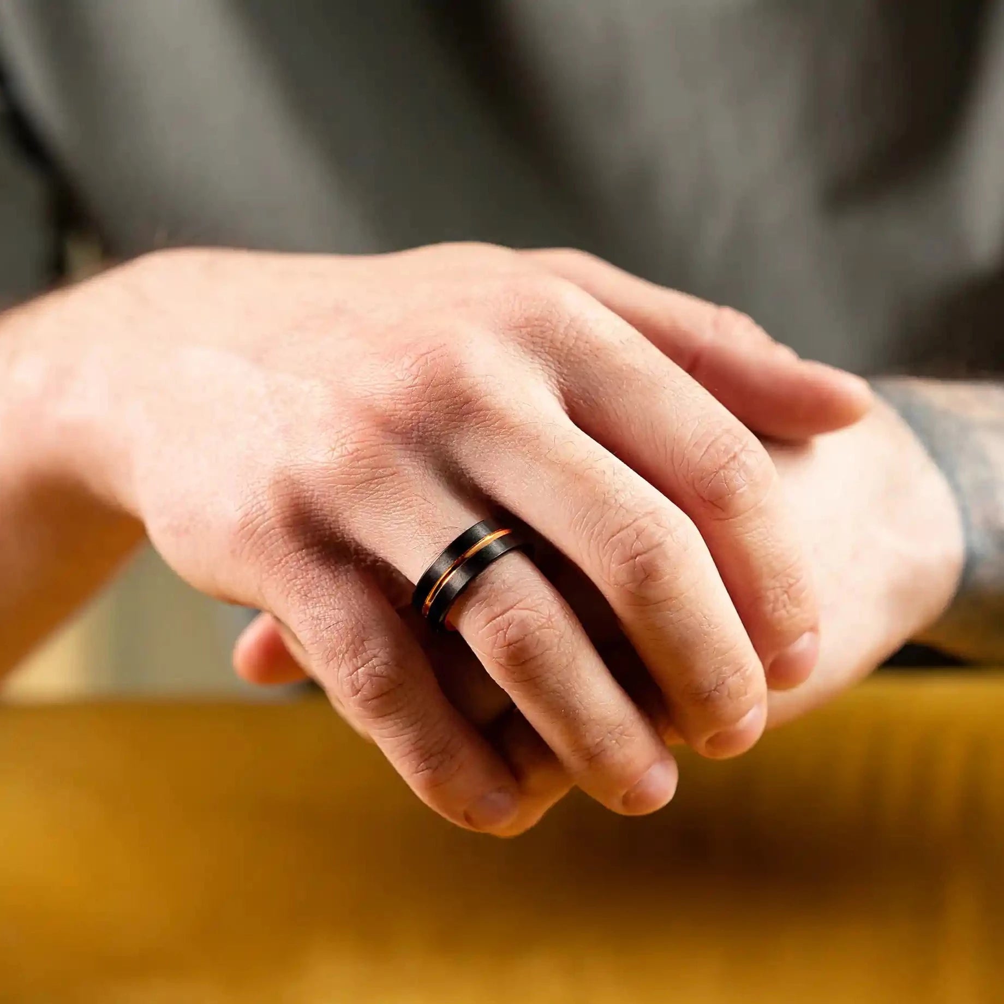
Can you measure the ring at (461, 567) to the point at (327, 442)? Round it. Reply in plain English. Looks like 3 cm.
How far is the ring at (461, 567) from where the picture was taken? Round it. Reply in plain English. Depth: 27 cm.
From the camera, how far is the point at (432, 424)? Round it. Reply in plain English. Its depth is about 28 cm.
What's the depth of the point at (513, 766) in this frame? Round it. Reply in plain English. 29 cm from the camera.
How far is the point at (327, 442) from me, looking through this camera? Round it. Reply in plain English. Estimated at 28 cm.
